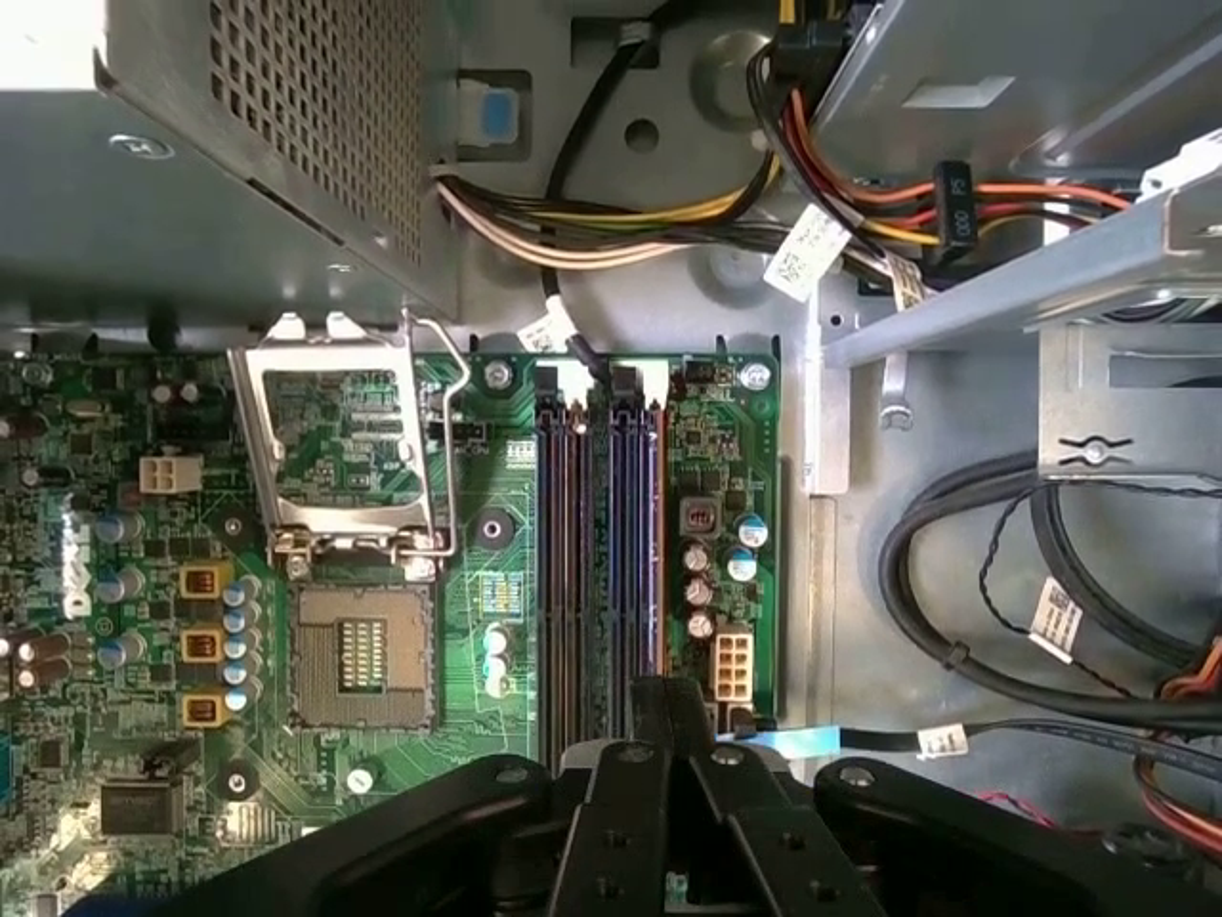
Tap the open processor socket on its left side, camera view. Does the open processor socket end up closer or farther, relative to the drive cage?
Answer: closer
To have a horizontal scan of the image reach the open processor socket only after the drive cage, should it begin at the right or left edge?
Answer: right
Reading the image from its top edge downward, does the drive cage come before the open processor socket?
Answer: yes
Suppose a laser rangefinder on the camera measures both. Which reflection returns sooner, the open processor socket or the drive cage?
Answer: the drive cage
